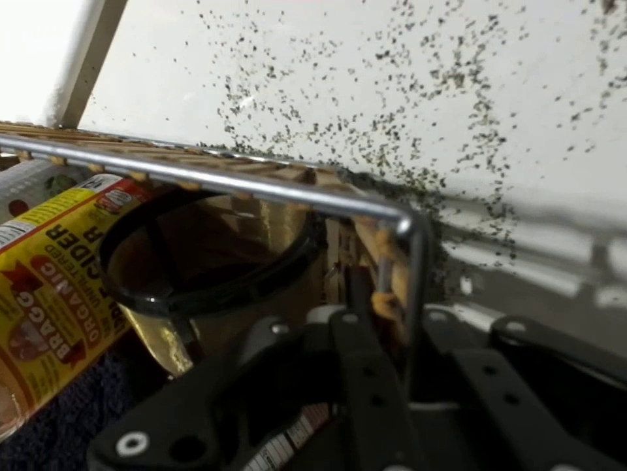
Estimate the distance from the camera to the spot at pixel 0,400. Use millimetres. 177
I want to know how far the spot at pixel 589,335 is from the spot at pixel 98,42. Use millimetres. 260
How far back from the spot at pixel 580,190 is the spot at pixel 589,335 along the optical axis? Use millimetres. 26
